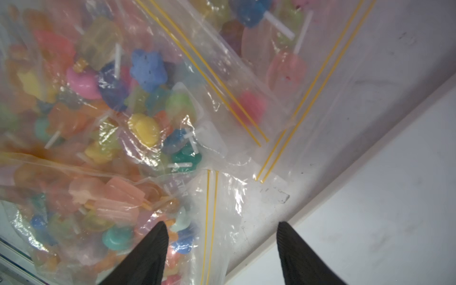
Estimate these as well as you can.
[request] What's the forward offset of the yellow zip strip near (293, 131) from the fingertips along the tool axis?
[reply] 4 centimeters
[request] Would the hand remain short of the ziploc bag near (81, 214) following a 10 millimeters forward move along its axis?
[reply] yes
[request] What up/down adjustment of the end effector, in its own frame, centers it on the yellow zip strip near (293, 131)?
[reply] up by 4 centimeters
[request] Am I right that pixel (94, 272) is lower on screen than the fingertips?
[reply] yes
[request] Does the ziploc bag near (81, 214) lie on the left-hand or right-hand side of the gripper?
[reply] left
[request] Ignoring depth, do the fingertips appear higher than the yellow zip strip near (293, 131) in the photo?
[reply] no
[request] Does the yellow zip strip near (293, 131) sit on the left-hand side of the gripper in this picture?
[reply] no
